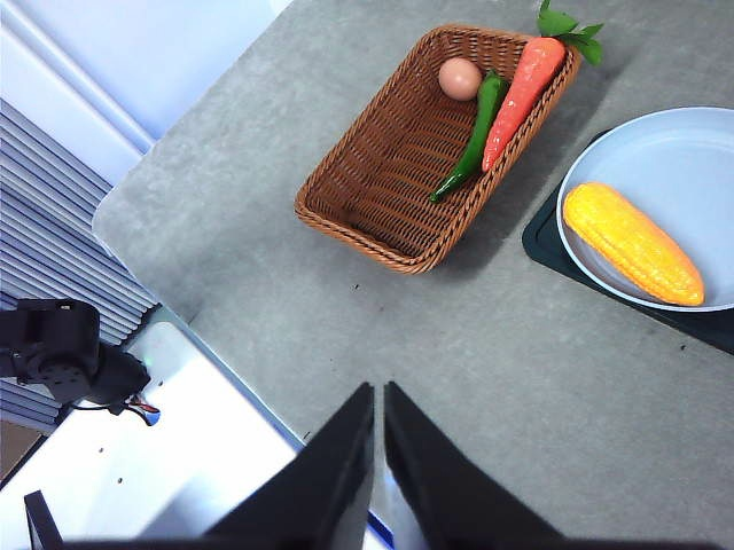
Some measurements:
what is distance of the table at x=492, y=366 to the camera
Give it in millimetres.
About 455 millimetres.
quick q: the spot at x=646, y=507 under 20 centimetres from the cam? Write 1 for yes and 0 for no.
0
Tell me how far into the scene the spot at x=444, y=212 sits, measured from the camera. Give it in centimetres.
Estimated at 54.0 centimetres.
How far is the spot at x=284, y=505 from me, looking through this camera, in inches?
Somewhere near 2.8 inches.
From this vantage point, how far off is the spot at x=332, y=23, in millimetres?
Roughly 815 millimetres from the viewpoint.
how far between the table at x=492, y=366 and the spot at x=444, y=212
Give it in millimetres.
Roughly 172 millimetres in a straight line.
